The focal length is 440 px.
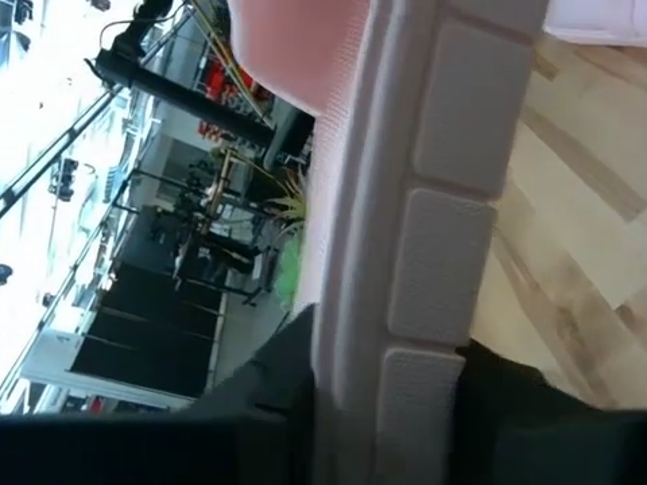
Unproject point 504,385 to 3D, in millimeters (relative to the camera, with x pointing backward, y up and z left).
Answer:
(-65, -22, -27)

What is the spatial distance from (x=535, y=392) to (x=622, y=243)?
0.306 meters

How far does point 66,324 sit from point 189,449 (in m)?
5.389

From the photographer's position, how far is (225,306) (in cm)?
543.0

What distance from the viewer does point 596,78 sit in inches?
14.90

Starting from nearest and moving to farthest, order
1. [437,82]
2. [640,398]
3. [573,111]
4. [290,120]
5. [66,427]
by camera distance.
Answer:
[66,427]
[437,82]
[640,398]
[573,111]
[290,120]

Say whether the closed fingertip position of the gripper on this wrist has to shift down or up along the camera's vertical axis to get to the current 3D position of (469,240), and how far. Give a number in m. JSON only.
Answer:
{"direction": "up", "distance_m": 0.020}

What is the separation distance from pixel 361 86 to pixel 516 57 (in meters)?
0.025

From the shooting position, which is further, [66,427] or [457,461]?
[457,461]

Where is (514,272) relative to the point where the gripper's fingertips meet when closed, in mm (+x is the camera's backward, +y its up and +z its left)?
(-285, -7, -163)

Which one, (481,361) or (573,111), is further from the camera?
(573,111)

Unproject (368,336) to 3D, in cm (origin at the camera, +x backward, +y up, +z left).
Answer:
(-6.9, -1.5, -0.7)

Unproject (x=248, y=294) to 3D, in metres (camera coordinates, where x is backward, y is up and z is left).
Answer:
(-4.718, -0.562, 0.808)

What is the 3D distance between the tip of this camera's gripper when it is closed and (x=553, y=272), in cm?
30.3

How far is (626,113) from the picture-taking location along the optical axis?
1.114ft

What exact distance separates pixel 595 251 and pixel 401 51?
0.327 metres

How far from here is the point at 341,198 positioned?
0.069 m

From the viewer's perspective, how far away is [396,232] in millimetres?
68

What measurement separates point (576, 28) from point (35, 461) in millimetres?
476

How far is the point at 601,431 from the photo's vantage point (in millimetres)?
40

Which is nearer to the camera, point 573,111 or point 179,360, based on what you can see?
point 573,111

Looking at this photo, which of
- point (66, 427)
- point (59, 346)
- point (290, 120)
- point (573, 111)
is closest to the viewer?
point (66, 427)

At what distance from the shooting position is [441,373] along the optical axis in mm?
74

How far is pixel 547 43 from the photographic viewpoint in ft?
1.488

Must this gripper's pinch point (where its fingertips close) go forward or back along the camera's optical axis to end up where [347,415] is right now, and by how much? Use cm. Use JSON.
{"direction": "back", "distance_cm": 3.9}

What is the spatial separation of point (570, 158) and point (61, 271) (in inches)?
199.35

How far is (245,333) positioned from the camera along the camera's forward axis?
4.714m
